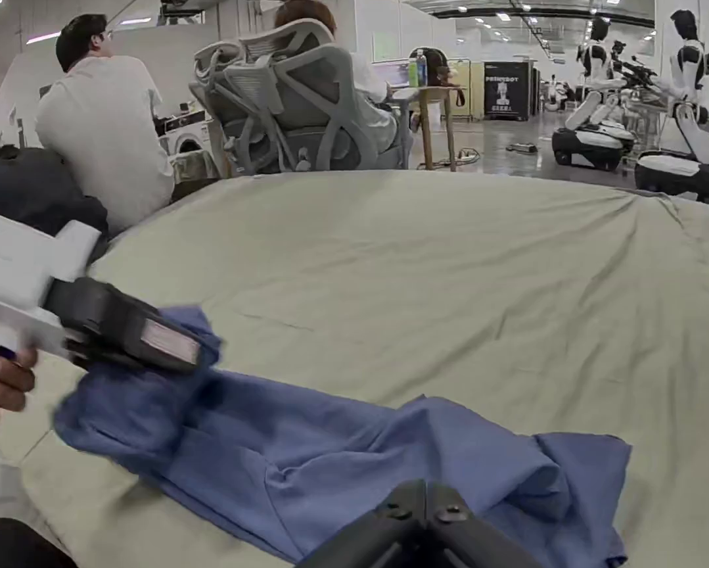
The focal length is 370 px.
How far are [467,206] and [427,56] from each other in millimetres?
1625

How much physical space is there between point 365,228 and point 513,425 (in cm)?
51.1

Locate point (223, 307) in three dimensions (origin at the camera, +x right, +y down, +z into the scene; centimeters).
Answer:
(-19.0, 3.1, 52.3)

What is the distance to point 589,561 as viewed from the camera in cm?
13.4

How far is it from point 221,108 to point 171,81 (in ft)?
19.326

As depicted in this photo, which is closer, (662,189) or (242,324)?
(242,324)

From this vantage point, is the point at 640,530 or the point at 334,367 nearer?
the point at 640,530

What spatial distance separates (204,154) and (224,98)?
111.1 cm

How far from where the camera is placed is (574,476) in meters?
0.174

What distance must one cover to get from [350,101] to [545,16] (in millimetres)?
7030

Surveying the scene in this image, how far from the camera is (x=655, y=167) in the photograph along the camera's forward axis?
2.058 metres

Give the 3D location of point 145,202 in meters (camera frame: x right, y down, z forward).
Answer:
(-0.807, -0.316, 1.299)

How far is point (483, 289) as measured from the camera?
1.510 feet

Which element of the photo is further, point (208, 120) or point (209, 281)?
point (208, 120)

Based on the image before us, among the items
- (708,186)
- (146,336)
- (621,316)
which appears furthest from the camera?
(708,186)

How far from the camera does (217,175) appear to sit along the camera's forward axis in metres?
2.469

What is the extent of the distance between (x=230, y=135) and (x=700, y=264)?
1.706m

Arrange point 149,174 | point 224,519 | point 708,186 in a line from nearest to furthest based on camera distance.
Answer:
point 224,519 → point 149,174 → point 708,186

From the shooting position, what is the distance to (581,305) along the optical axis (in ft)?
1.297

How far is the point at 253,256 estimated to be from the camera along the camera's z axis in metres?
0.678

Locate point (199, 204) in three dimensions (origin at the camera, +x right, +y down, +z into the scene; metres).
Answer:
(-0.530, -0.272, 1.205)

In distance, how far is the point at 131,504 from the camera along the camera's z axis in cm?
25.1

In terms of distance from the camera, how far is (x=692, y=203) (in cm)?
70.4
